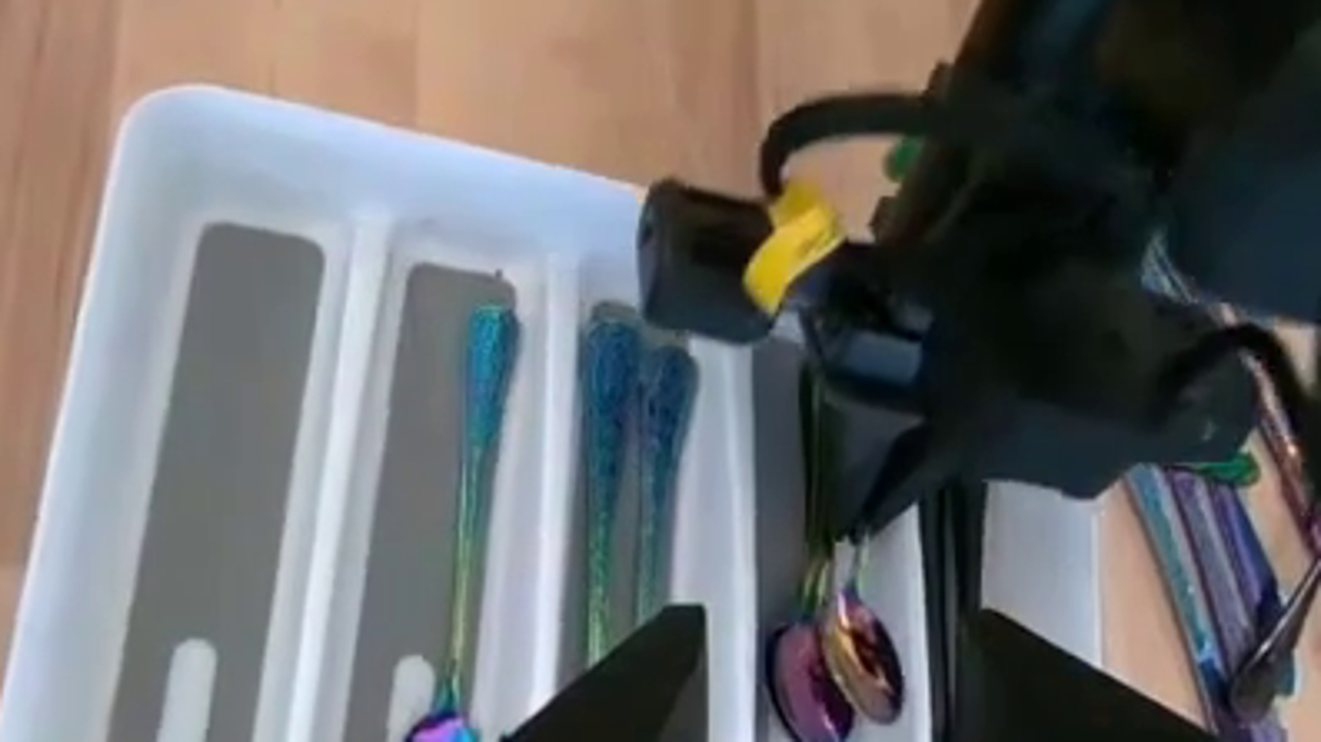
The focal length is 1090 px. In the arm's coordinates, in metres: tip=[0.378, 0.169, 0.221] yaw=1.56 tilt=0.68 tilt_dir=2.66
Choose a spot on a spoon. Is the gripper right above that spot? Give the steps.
Spoon: at (450, 737)
Where the gripper would land: (504, 702)
Error right in the image ≈ -0.016 m
Error up in the image ≈ -0.010 m
Image right, in the arm's axes = (cos(yaw), sin(yaw)) = (cos(1.56), sin(1.56)) = (0.011, 1.000)
Image up, in the arm's axes = (-sin(yaw), cos(yaw)) = (-1.000, 0.011)
Move = error right × image right + error up × image up = -0.016 × (0.011, 1.000) + (-0.010) × (-1.000, 0.011) = (0.010, -0.016) m
Target = tip + move = (0.378, 0.169) + (0.010, -0.016) = (0.388, 0.153) m
Length of the move = √(0.010² + (-0.016)²) = 0.019 m
Lined up (within 0.02 m)? 0.019 < 0.02, so yes
